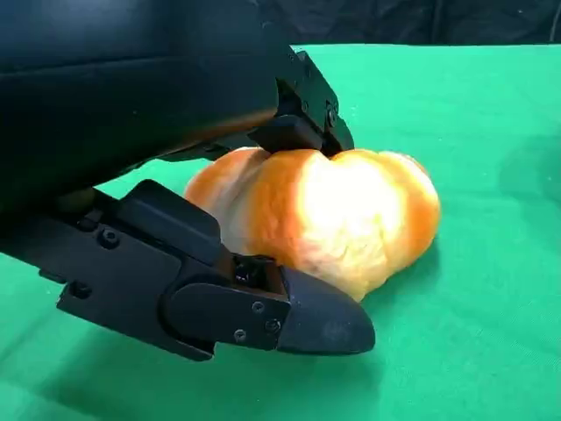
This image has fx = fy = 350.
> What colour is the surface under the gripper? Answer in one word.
Green
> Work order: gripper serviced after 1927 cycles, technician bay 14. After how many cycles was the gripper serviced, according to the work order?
The work order says the gripper was serviced after 1927 cycles.
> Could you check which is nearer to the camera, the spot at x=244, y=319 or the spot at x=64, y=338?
spot at x=244, y=319
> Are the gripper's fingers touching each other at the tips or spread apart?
The gripper's fingers are spread apart.
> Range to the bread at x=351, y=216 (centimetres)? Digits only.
10.8
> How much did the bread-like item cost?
The photo can't show how much it cost.
